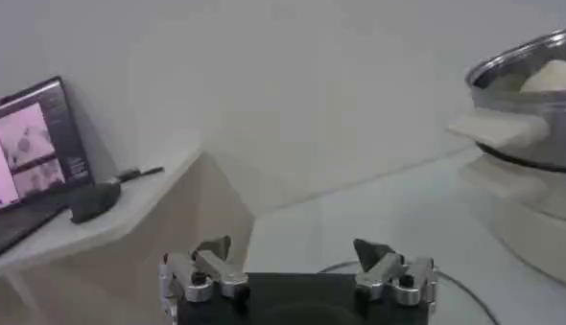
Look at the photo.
The spot at (x=539, y=218) sits 12.8 inches from the camera.
From the viewpoint of this photo, the spot at (x=107, y=15) is 25.9 inches away.
The range from the camera to the spot at (x=63, y=162) is 27.8 inches.
Depth-wise, of the spot at (x=506, y=215) and the spot at (x=228, y=226), the nearer is the spot at (x=506, y=215).
As far as I can tell, the spot at (x=386, y=76) is 25.6 inches from the camera.
The camera depth at the spot at (x=98, y=284) is 34.1 inches.
The 3D distance between the spot at (x=98, y=284) and the spot at (x=539, y=218) comes to 39.0 inches.
